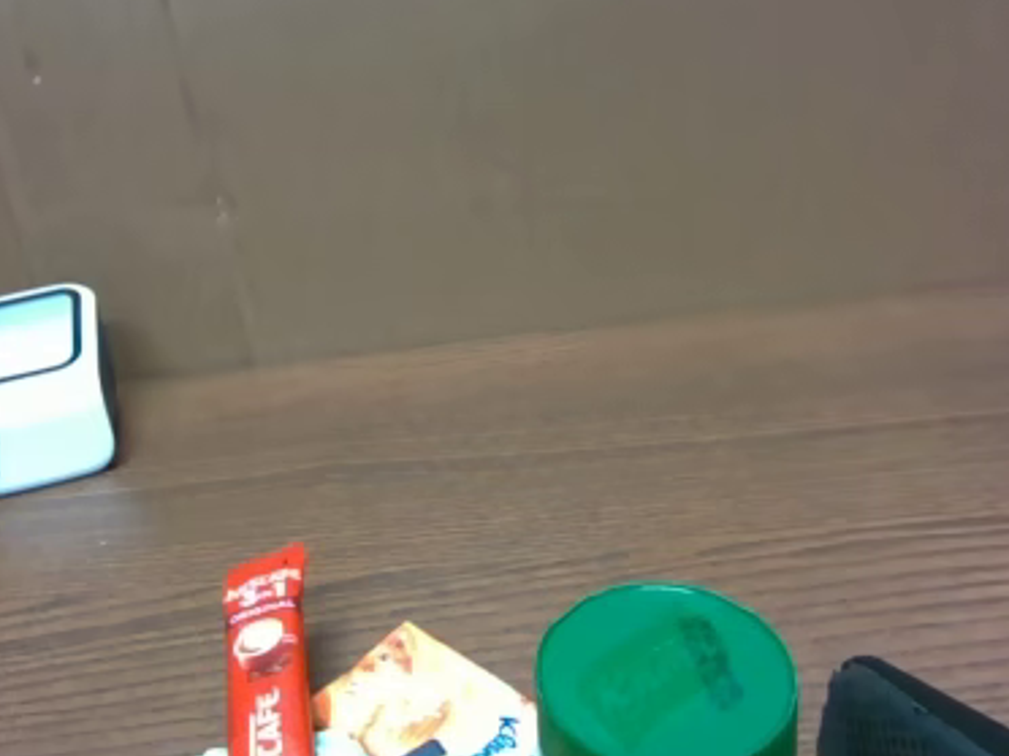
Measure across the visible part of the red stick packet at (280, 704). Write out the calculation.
True span ≈ 2.7 cm
Opposite edges: (229, 704), (310, 704)
Span in pixels = 310 − 229 = 81 px
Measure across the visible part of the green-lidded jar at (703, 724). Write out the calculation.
True span ≈ 5.9 cm
Opposite edges: (541, 724), (796, 724)
Span in pixels = 796 − 541 = 255 px
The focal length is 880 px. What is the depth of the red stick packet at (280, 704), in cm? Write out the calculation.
Depth = focal length × true span ÷ span in pixels = 880 × 2.7 ÷ 81 = 29.3 cm
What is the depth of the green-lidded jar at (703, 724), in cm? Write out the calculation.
Depth = focal length × true span ÷ span in pixels = 880 × 5.9 ÷ 255 = 20.4 cm
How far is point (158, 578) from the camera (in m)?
0.429
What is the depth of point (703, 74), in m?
0.541
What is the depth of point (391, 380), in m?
0.589
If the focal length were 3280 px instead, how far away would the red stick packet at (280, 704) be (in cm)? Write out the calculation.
Depth = focal length × true span ÷ span in pixels = 3280 × 2.7 ÷ 81 = 109.3 cm
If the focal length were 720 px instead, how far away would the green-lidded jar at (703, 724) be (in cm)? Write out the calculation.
Depth = focal length × true span ÷ span in pixels = 720 × 5.9 ÷ 255 = 16.7 cm
